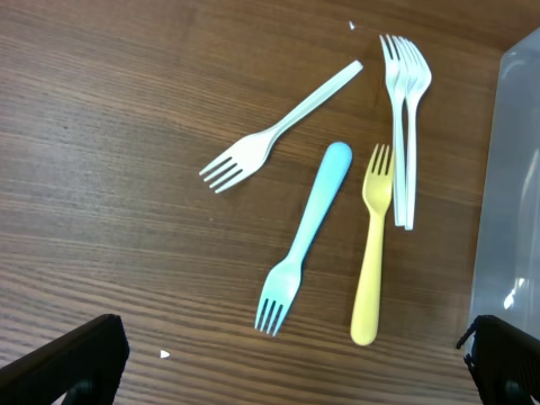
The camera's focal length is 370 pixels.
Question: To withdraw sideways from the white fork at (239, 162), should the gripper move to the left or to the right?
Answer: right

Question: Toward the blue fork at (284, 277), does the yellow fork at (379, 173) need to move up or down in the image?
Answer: down

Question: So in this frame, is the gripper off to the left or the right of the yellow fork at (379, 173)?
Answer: left

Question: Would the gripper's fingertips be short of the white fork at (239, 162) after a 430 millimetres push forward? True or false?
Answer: false

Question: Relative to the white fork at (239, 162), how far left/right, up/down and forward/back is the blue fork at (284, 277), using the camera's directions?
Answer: 35 millimetres right, 88 millimetres down, 3 millimetres back

